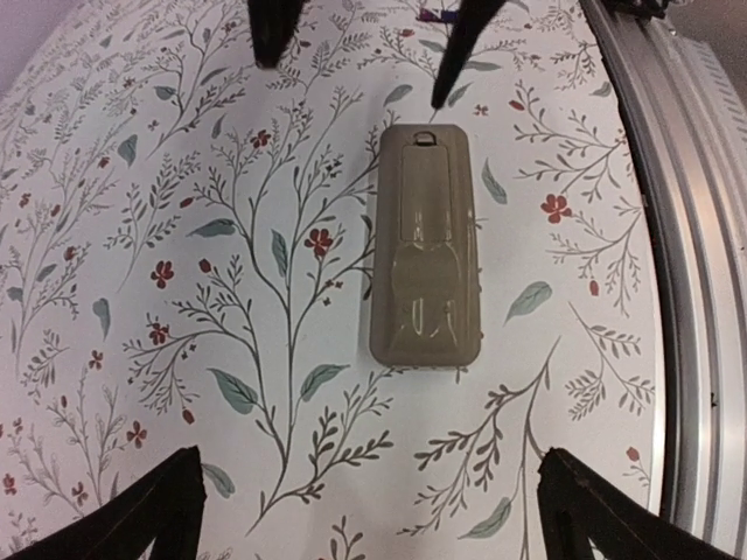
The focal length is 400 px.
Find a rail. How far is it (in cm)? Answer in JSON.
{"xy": [689, 233], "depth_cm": 18.8}
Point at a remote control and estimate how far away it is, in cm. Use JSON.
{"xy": [423, 245], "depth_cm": 17.7}
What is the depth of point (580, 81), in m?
0.238
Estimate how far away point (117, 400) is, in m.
0.186
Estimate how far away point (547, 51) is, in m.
0.252
